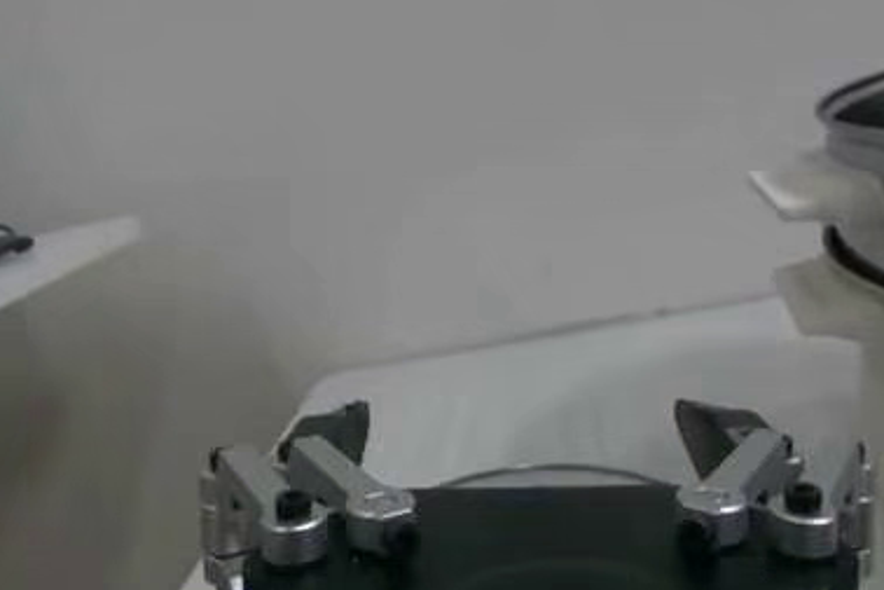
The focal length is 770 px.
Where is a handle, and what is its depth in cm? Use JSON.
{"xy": [817, 190], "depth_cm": 35.2}
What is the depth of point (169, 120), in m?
0.735
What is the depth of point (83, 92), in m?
0.735
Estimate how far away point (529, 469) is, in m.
0.527
